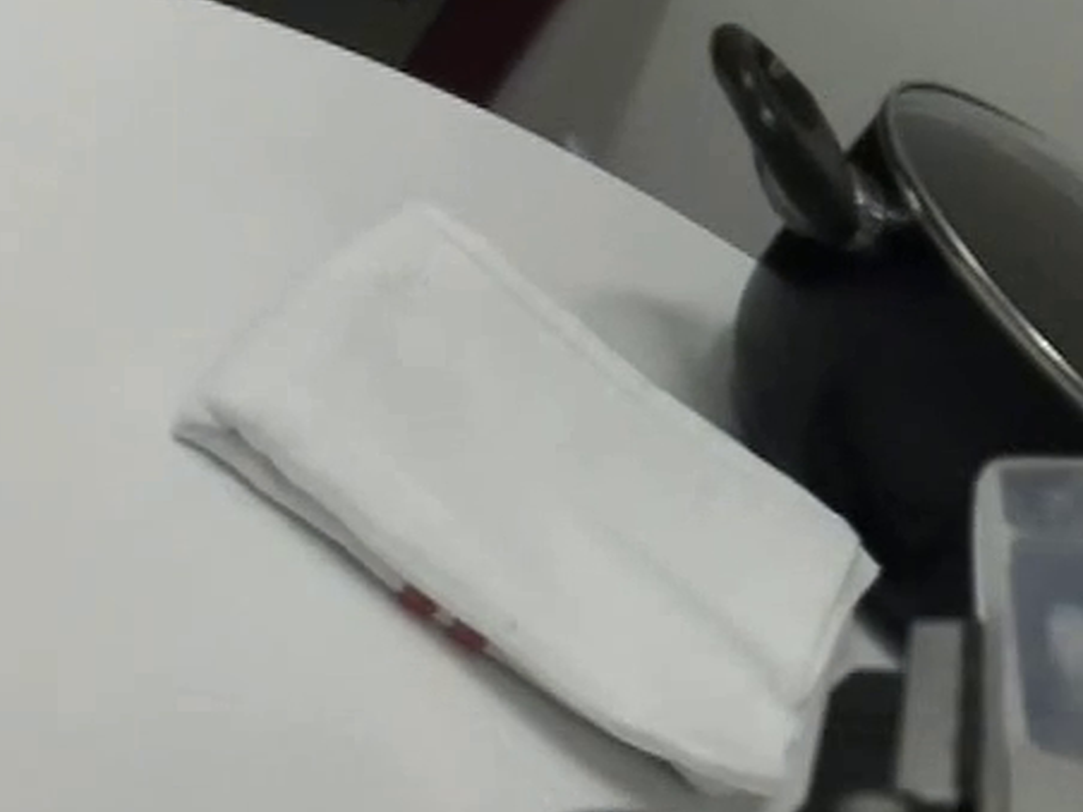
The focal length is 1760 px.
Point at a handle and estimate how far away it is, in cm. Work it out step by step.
Pixel: (796, 147)
Edge pixels: (737, 24), (840, 246)
Size in pixels = √((840 − 737)² + (246 − 24)²) = 245 px
Actual size ≈ 7.3 cm
Distance = focal length × actual size ÷ size in pixels = 1760 × 7.3 ÷ 245 = 52.4 cm
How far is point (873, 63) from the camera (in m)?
1.14
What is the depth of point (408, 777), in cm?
39.2
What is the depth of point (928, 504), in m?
0.53
